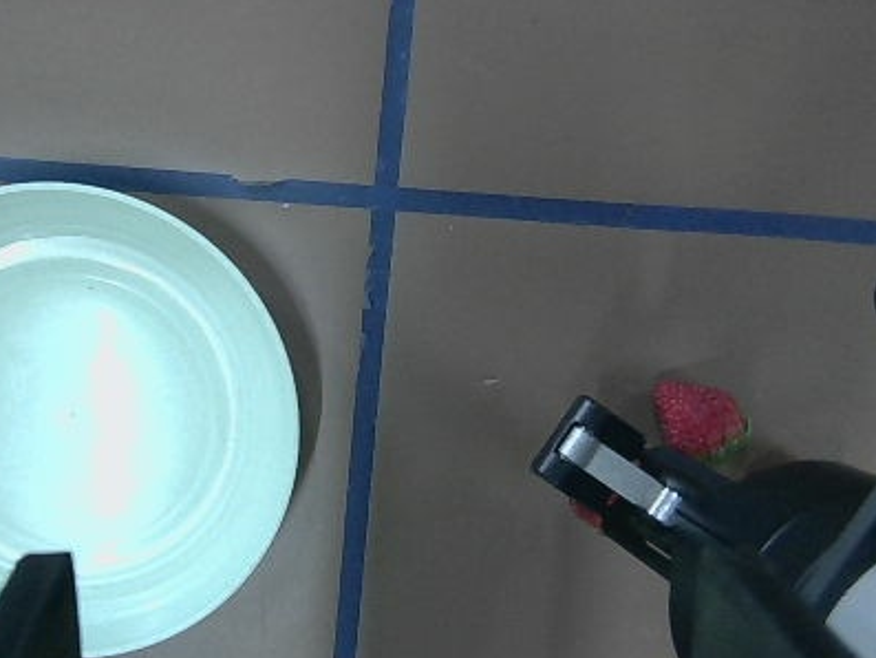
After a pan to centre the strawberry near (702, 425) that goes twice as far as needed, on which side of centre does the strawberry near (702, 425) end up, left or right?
left

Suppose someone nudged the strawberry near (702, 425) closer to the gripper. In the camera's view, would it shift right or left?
left

